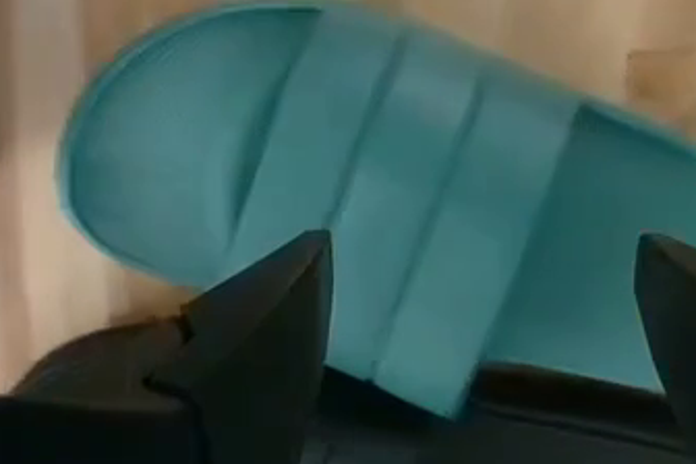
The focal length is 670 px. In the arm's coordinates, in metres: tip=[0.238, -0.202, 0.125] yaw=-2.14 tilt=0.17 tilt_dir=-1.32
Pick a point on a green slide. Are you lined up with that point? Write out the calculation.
Green slide: at (293, 114)
Spot straight below the gripper: (433, 153)
Gap right in the picture ≈ -0.036 m
Gap up in the picture ≈ 0.010 m
Picture right, in the arm's axes = (cos(yaw), sin(yaw)) = (cos(-2.14), sin(-2.14)) = (-0.539, -0.842)
Picture up, in the arm's axes = (-sin(yaw), cos(yaw)) = (0.842, -0.539)
Move = gap right * picture right + gap up * picture up = -0.036 * (-0.539, -0.842) + 0.010 * (0.842, -0.539) = (0.028, 0.025) m
Goal = tip + move = (0.238, -0.202) + (0.028, 0.025) = (0.266, -0.177) m
Distance to move = sqrt(0.028^2 + 0.025^2) = 0.038 m
Lined up (within 0.02 m)? 0.038 >= 0.02, so no
